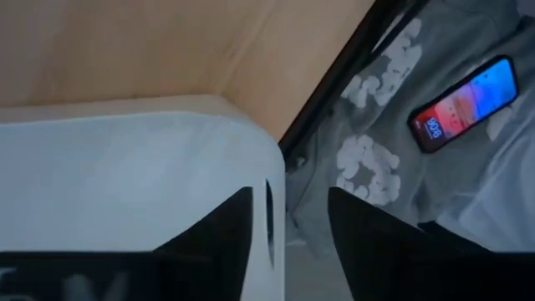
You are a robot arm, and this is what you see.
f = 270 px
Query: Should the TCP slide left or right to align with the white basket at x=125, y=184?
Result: left
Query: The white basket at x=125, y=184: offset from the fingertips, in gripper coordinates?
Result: left by 4.4 inches / down by 1.2 inches / forward by 2.9 inches
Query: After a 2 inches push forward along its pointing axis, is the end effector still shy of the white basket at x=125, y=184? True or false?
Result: true
